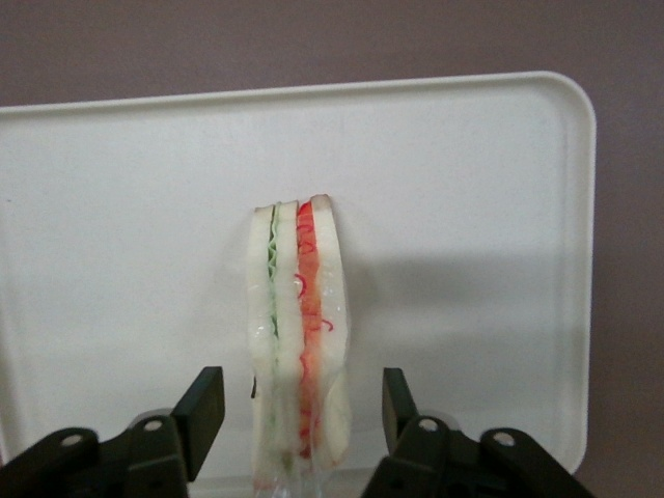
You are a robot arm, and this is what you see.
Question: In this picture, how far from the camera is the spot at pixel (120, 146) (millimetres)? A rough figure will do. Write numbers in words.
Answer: two hundred thirty-seven millimetres

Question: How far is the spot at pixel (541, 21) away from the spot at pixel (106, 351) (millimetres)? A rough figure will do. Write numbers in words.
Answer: three hundred thirty-one millimetres

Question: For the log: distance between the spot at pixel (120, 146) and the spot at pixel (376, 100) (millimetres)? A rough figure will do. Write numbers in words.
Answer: one hundred fifty-three millimetres

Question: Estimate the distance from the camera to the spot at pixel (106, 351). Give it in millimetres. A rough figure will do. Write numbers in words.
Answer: two hundred fifty-five millimetres

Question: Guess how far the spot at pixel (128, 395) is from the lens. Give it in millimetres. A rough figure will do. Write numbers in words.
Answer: two hundred fifty-nine millimetres

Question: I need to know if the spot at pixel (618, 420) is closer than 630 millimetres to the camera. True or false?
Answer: true

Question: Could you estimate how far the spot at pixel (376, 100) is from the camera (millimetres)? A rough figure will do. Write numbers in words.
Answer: two hundred thirty-six millimetres

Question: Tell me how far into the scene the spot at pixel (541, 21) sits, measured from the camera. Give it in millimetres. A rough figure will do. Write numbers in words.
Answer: two hundred thirty-two millimetres

